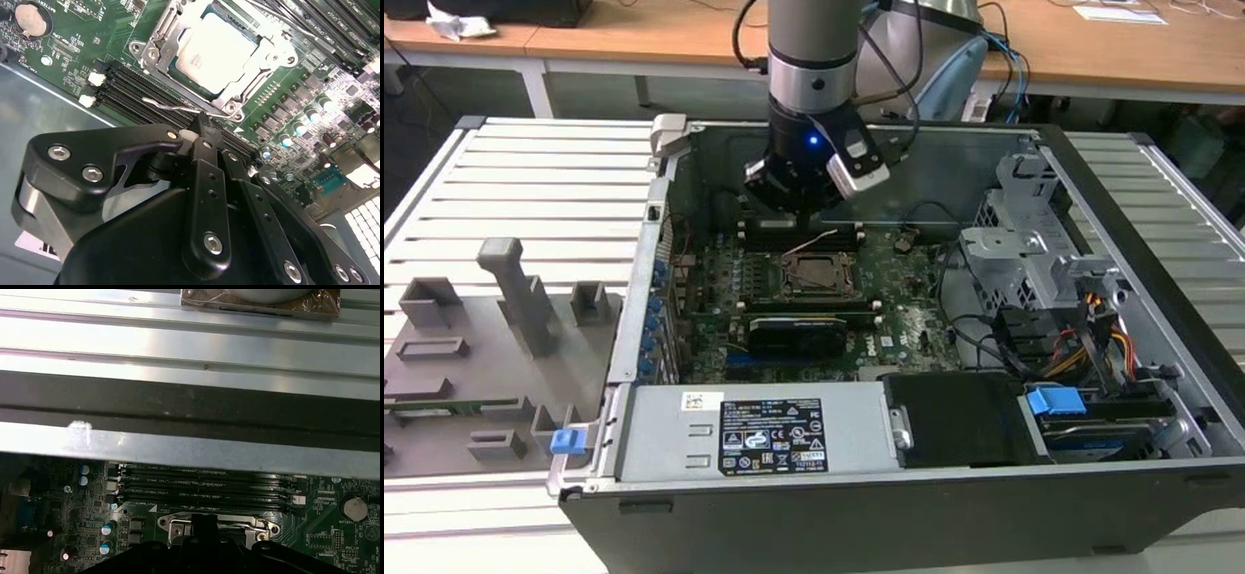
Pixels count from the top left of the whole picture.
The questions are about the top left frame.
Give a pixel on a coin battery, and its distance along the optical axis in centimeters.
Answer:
(32, 17), 15.3 centimeters

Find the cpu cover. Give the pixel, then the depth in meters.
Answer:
[159, 41], 0.158 meters

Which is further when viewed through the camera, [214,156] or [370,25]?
[370,25]

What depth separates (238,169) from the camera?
4.57 inches

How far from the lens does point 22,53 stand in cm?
17.3

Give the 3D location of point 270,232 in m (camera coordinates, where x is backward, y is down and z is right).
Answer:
(-0.076, 0.029, 0.026)

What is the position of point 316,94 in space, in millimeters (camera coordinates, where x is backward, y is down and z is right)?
(-176, -36, 96)

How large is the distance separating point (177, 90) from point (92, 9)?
0.08m

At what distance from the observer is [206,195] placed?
0.263 feet

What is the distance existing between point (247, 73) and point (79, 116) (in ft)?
0.43

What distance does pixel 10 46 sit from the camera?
0.561ft

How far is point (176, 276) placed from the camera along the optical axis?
0.188 feet

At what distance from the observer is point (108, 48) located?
0.549 ft

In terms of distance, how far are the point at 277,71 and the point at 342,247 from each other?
14.6cm

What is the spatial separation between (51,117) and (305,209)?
0.730 ft

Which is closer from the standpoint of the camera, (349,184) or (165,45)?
(165,45)

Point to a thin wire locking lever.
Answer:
(170, 108)

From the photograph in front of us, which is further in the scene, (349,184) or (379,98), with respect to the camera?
(349,184)

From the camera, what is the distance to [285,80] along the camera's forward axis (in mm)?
172

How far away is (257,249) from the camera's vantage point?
0.237 feet
